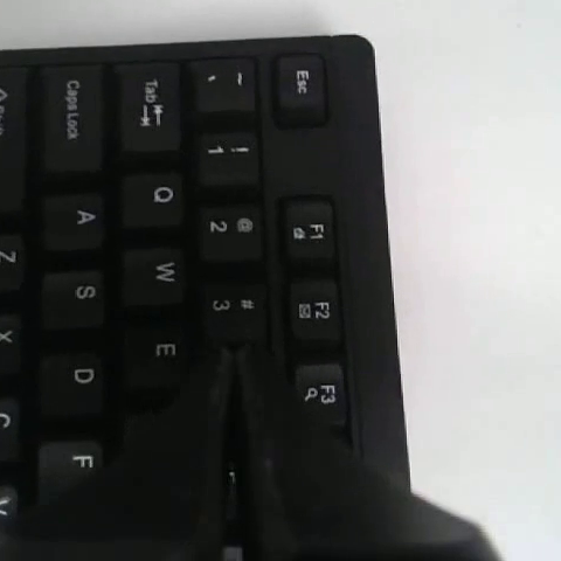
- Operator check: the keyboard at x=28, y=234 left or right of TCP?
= left
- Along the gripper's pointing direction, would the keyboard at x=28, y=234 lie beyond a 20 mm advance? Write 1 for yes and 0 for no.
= 1
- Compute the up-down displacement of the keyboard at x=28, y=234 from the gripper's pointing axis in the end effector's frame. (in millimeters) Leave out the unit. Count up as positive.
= +30
